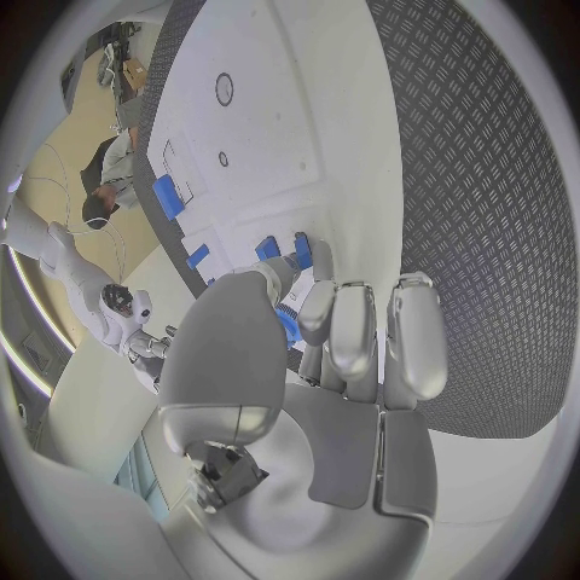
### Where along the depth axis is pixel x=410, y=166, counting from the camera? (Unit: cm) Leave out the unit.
7.0

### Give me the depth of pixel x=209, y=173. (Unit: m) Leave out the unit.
0.150

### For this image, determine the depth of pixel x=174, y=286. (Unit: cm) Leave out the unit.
124.4

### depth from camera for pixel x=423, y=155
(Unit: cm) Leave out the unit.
6.2

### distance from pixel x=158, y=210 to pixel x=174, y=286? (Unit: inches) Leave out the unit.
45.3

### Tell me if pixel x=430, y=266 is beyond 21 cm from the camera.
No

